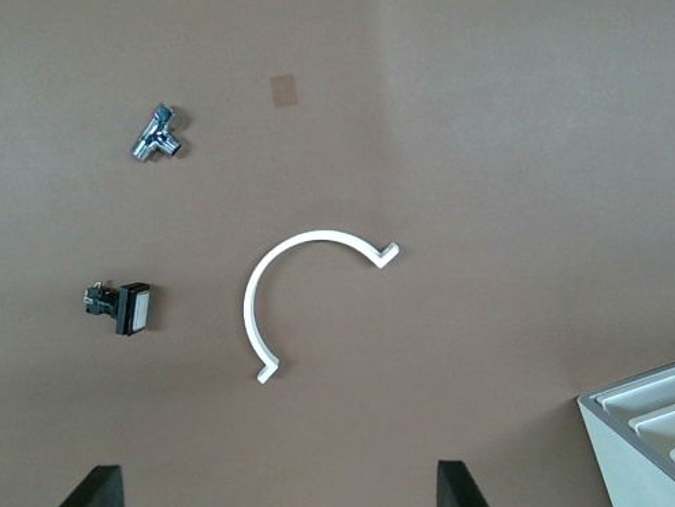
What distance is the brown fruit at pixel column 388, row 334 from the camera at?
This photo doesn't show any brown fruit.
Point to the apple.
I can't answer that: there isn't an apple in the photo.
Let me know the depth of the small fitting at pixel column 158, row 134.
approximately 0.513 m
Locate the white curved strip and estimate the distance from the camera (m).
column 253, row 288, 0.536 m
